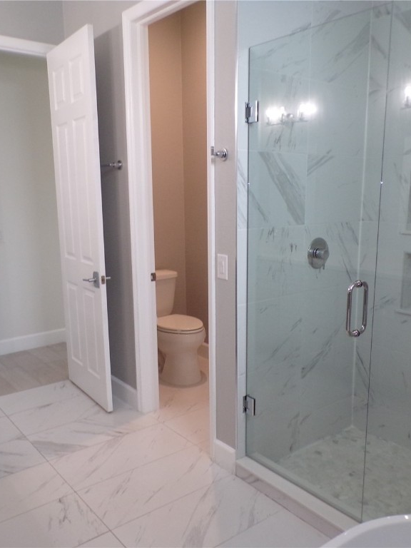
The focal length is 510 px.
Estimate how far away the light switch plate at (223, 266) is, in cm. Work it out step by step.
Opposite edges: (222, 254), (222, 279)
Physical span ≈ 13.2 cm
Span in pixels = 279 − 254 = 25 px
Depth = focal length × physical span / span in pixels = 510 × 13.2 / 25 = 269.3 cm
